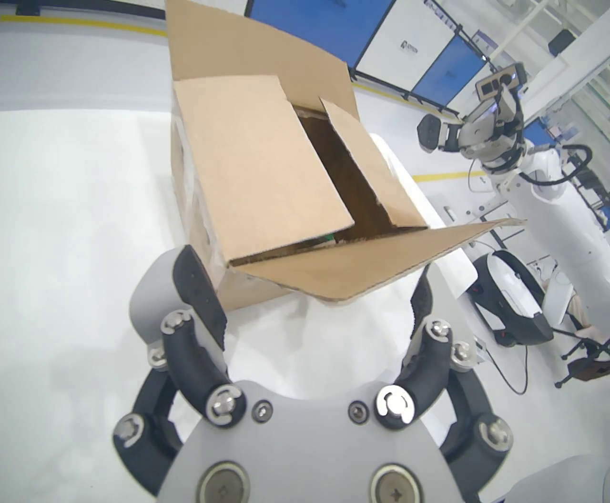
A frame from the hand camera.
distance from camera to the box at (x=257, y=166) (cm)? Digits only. 22.3
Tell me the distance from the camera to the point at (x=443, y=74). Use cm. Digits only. 340.9
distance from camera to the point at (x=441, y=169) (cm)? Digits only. 296.9
